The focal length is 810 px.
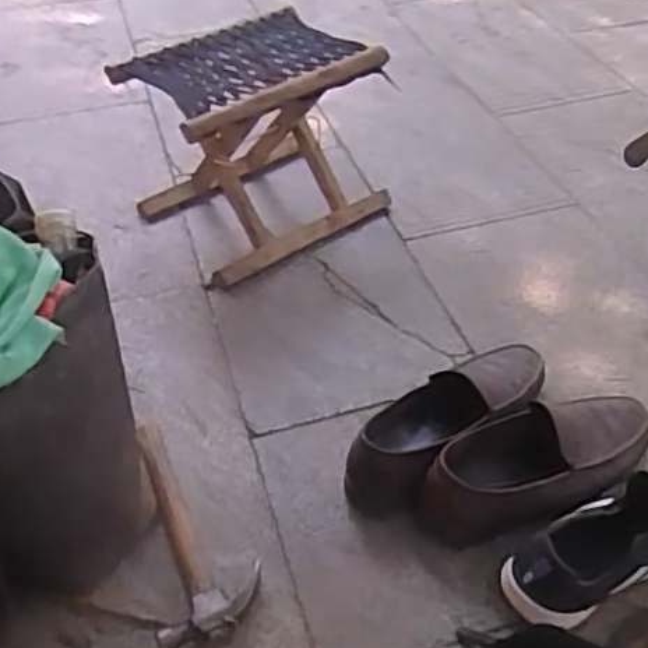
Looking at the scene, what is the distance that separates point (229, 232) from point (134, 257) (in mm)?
148

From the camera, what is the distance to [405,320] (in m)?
1.05

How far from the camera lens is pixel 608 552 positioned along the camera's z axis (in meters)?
0.71

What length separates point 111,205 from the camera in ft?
4.26

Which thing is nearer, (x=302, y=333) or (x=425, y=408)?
(x=425, y=408)

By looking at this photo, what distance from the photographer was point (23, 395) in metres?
0.72

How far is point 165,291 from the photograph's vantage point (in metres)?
1.12

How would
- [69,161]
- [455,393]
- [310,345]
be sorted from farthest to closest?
[69,161]
[310,345]
[455,393]

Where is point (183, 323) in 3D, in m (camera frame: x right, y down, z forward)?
(-0.185, -0.001, 1.075)

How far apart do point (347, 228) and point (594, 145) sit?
0.45m

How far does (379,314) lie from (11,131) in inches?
34.26

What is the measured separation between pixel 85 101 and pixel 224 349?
793 mm

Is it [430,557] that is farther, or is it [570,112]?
[570,112]

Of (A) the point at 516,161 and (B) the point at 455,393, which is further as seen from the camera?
(A) the point at 516,161

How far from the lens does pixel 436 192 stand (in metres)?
1.31

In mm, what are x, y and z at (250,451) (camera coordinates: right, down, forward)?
(-81, 142, 902)

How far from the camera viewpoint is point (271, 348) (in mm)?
1029

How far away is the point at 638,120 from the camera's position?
4.427 feet

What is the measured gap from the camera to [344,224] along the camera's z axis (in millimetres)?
1199

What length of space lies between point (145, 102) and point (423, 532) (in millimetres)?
1076

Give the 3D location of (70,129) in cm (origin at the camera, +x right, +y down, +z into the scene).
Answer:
(-46.8, -36.0, 150.4)

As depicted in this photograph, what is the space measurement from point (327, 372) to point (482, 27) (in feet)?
3.71

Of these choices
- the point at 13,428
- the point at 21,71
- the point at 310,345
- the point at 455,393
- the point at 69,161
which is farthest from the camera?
the point at 21,71
